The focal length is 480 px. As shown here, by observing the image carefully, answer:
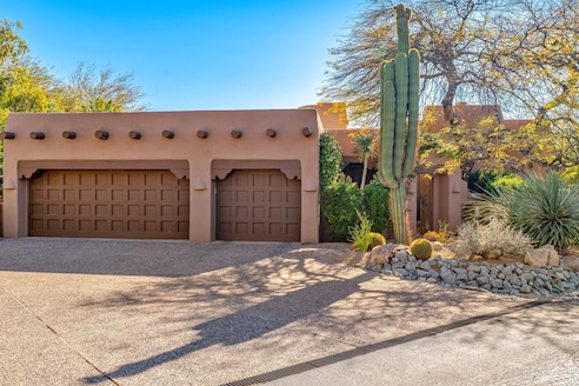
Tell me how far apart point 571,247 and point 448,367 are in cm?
636

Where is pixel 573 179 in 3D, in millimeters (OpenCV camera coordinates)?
(7872, -378, 13511)

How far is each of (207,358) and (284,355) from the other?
703 mm

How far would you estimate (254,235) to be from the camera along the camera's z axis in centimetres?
1345

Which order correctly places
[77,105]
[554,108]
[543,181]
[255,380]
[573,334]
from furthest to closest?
[77,105]
[554,108]
[543,181]
[573,334]
[255,380]

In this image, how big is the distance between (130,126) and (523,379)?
38.6 ft

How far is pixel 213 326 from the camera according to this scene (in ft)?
17.8

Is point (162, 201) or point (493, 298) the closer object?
point (493, 298)

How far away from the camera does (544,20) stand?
43.3 ft

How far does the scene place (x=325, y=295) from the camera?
705 cm

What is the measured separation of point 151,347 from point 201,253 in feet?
21.0

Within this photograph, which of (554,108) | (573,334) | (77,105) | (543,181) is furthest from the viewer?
(77,105)

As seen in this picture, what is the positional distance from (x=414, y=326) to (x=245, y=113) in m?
8.85

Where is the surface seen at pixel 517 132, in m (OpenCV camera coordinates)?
(5.74, -1.53, 12.26)

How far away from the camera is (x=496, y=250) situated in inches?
342

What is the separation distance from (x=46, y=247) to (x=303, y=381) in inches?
389

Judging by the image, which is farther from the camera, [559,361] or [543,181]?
[543,181]

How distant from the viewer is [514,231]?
9.38 metres

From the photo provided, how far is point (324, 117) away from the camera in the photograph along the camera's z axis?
2103 cm

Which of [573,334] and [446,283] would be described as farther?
[446,283]

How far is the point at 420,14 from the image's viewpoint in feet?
49.1

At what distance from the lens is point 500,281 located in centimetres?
781

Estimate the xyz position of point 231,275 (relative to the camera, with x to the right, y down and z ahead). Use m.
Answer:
(-1.03, 1.46, 8.50)
